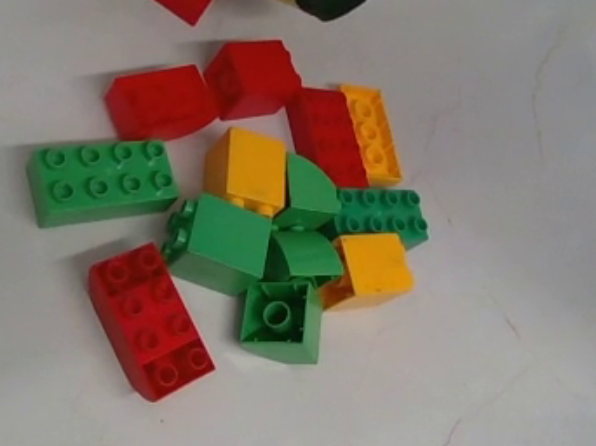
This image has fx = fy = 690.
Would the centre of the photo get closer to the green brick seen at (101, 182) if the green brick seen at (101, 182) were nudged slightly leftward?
no
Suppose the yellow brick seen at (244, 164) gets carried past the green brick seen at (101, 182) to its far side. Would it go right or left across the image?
left
